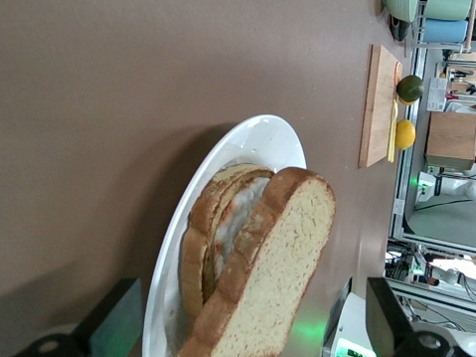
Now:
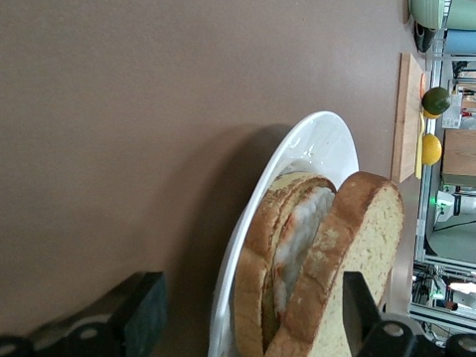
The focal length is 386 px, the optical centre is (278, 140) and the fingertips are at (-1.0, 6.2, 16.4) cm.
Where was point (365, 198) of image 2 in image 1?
[288, 190]
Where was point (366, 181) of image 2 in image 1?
[291, 176]
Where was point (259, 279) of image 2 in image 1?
[201, 253]
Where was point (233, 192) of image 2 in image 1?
[180, 184]
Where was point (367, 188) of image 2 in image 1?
[291, 182]
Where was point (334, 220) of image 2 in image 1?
[262, 207]
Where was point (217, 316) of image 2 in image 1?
[153, 285]
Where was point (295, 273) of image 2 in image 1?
[230, 249]
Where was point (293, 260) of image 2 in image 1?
[230, 238]
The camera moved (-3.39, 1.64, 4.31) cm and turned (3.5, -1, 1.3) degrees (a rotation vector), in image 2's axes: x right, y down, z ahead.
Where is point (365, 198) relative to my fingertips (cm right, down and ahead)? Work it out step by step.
Match in image 1: (288, 190)
Lens distortion: small
Without the rotation = (288, 190) rotated by (-3.5, 1, -1.3) degrees = (296, 214)
Disparity in x = 296 − 365 = -69 px
Pixels from centre = 296 − 278 = 18 px
Depth = (focal length × move right − pixels from centre × move ahead) / disparity = (386 × (-3.39) − 18 × 4.31) / (-69) = (-1308.54 − 77.58) / (-69) = -1386.12 / (-69) = 20.1 cm
Right of the camera = (x − centre x) × depth / focal length = (365 − 278) × 20.1 / 386 = 4.5 cm
Down from the camera = (y − centre y) × depth / focal length = (198 − 140) × 20.1 / 386 = 3.0 cm
Offset = (right, down, depth) − fingertips = (4.5, 3.0, 20.1) − (-1.0, 6.2, 16.4) = (5.5, -3.2, 3.7) cm
Between the fingers? no
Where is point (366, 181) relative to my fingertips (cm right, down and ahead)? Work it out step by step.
Match in image 1: (291, 176)
Lens distortion: small
Without the rotation = (291, 176) rotated by (-3.5, 1, -1.3) degrees = (299, 200)
Disparity in x = 299 − 366 = -67 px
Pixels from centre = 299 − 278 = 21 px
Depth = (focal length × move right − pixels from centre × move ahead) / disparity = (386 × (-3.39) − 21 × 4.31) / (-67) = (-1308.54 − 90.51) / (-67) = -1399.05 / (-67) = 20.9 cm
Right of the camera = (x − centre x) × depth / focal length = (366 − 278) × 20.9 / 386 = 4.8 cm
Down from the camera = (y − centre y) × depth / focal length = (181 − 140) × 20.9 / 386 = 2.2 cm
Offset = (right, down, depth) − fingertips = (4.8, 2.2, 20.9) − (-1.0, 6.2, 16.4) = (5.8, -4.0, 4.5) cm
Between the fingers? no
